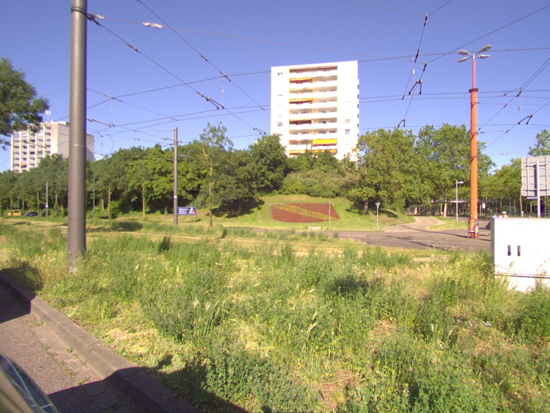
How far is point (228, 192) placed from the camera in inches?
1702

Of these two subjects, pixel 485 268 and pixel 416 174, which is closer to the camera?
pixel 485 268

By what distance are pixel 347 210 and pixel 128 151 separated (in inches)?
1659

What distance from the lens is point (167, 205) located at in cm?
6372

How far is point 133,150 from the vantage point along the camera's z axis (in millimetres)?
65575

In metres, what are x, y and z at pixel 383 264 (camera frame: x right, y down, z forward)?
(2.73, 1.42, 8.52)

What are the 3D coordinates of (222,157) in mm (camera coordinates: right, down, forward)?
(-3597, -3260, 23874)

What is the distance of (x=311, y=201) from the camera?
51.9 m

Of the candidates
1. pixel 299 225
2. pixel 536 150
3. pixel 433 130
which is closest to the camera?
pixel 299 225

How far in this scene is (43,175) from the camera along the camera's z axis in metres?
52.4

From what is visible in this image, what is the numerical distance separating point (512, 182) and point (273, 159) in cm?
4667

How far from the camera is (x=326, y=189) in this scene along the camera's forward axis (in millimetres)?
52610

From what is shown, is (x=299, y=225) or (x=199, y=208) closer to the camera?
(x=299, y=225)

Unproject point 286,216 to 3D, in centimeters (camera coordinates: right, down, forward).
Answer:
(152, 131, 4528)

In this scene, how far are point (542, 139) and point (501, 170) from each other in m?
25.9

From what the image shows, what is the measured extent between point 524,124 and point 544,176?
717 inches

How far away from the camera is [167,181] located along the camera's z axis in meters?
53.6

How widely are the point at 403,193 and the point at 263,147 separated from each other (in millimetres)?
21145

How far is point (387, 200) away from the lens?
48.8m

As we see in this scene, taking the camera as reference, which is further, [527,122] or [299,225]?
[299,225]

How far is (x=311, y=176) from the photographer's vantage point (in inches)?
2220

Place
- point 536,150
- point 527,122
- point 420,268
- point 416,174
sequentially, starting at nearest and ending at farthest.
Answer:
point 420,268
point 527,122
point 536,150
point 416,174

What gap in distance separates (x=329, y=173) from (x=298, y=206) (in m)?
12.1
